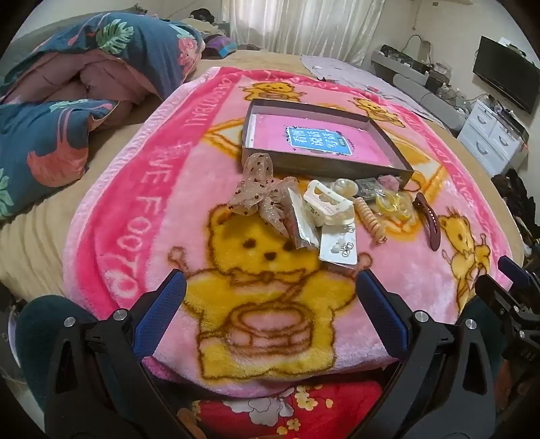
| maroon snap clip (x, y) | (428, 220) |
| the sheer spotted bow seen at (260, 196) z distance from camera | 219 mm |
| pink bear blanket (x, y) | (162, 203) |
